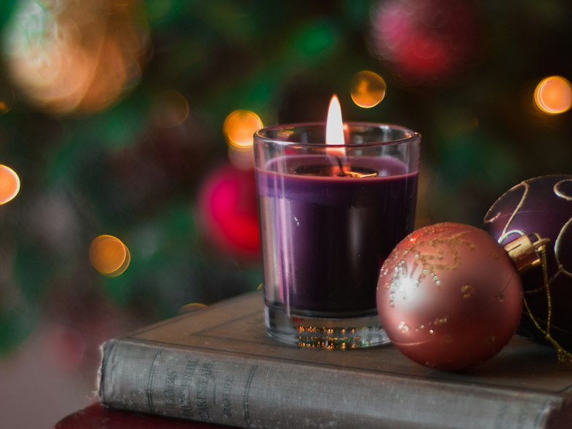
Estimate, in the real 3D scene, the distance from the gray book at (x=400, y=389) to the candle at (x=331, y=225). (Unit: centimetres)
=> 8.0 cm
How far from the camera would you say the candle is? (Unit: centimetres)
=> 66.6 cm
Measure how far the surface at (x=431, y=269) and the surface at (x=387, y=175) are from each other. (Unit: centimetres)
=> 6.9 cm
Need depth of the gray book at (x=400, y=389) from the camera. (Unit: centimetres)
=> 62.1 cm
